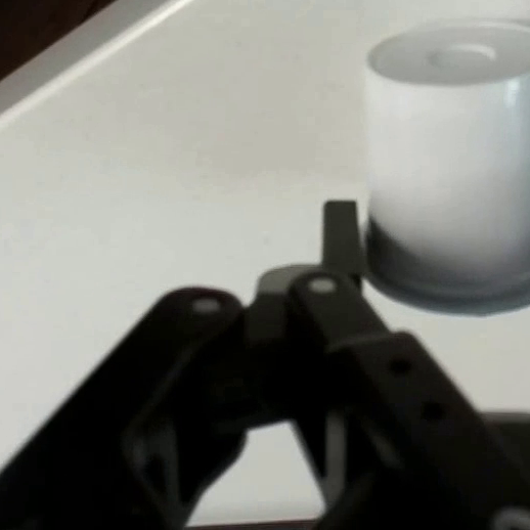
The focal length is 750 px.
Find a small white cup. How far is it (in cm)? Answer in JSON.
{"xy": [467, 157], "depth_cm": 13.9}
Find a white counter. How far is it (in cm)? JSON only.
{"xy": [129, 207], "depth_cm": 20.2}
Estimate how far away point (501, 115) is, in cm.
13.7
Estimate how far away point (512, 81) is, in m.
0.14
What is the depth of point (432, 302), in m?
0.15
